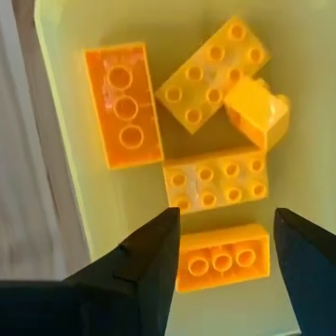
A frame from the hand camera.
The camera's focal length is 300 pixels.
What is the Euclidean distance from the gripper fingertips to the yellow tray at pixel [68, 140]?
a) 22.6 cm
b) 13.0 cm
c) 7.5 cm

b)

